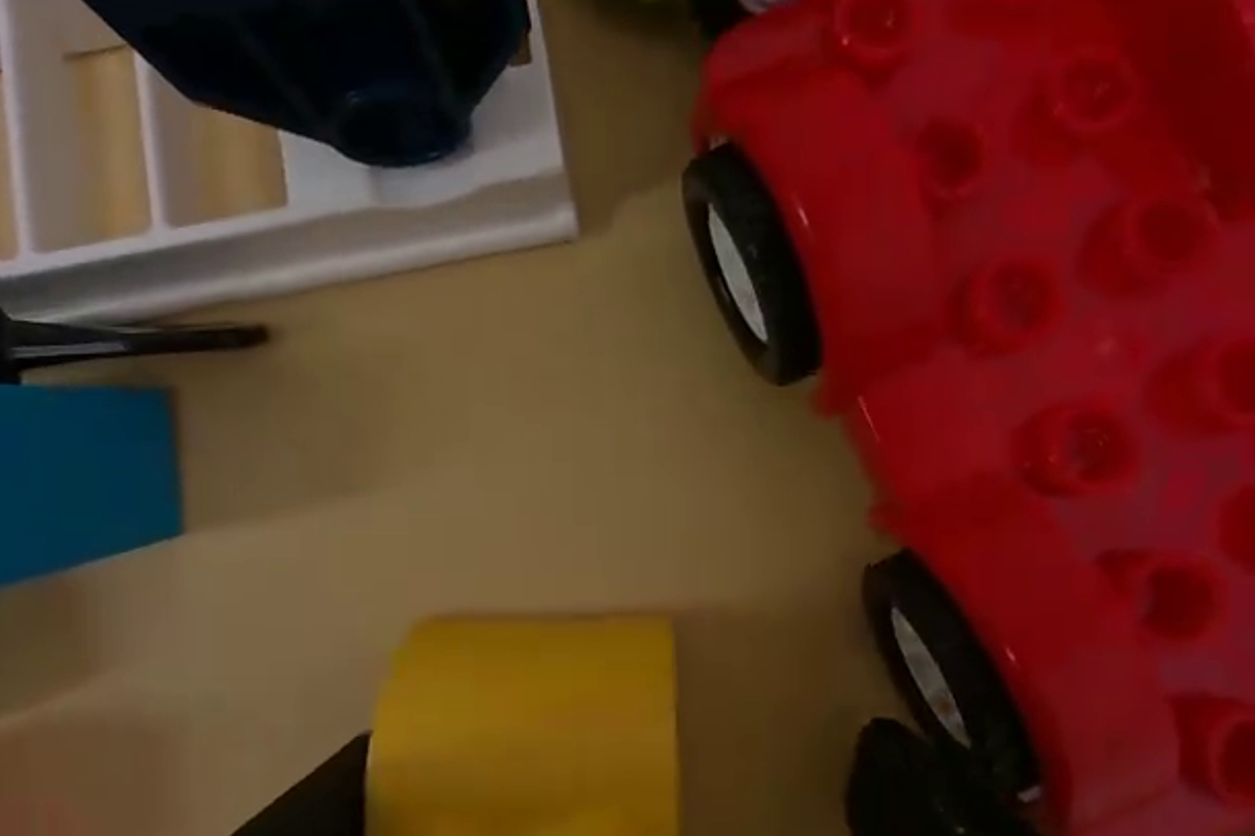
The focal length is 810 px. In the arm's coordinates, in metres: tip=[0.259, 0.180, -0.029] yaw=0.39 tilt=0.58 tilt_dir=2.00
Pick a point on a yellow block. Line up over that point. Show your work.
Yellow block: pixel (528, 805)
Going straight down, the gripper lands at: (627, 772)
Gap right in the picture ≈ -0.009 m
Gap up in the picture ≈ 0.001 m
Picture right, in the arm's axes = (cos(yaw), sin(yaw)) = (cos(0.39), sin(0.39)) = (0.925, 0.380)
Picture up, in the arm's axes = (-sin(yaw), cos(yaw)) = (-0.380, 0.925)
Move = gap right × picture right + gap up × picture up = -0.009 × (0.925, 0.380) + 0.001 × (-0.380, 0.925) = (-0.009, -0.002) m
New position = tip + move = (0.259, 0.180) + (-0.009, -0.002) = (0.250, 0.178) m
Distance to move = √((-0.009)² + (-0.002)²) = 0.009 m
Lined up already (within 0.02 m)? 0.009 < 0.02, so yes
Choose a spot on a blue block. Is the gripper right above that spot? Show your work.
Blue block: pixel (69, 483)
Going straight down, the gripper lands at: (627, 772)
Gap right in the picture ≈ -0.059 m
Gap up in the picture ≈ 0.033 m
Picture right, in the arm's axes = (cos(yaw), sin(yaw)) = (cos(0.39), sin(0.39)) = (0.925, 0.380)
Picture up, in the arm's axes = (-sin(yaw), cos(yaw)) = (-0.380, 0.925)
Move = gap right × picture right + gap up × picture up = -0.059 × (0.925, 0.380) + 0.033 × (-0.380, 0.925) = (-0.067, 0.008) m
New position = tip + move = (0.259, 0.180) + (-0.067, 0.008) = (0.192, 0.188) m
Distance to move = √((-0.067)² + 0.008²) = 0.067 m
Lined up (within 0.02 m)? 0.067 ≥ 0.02, so no
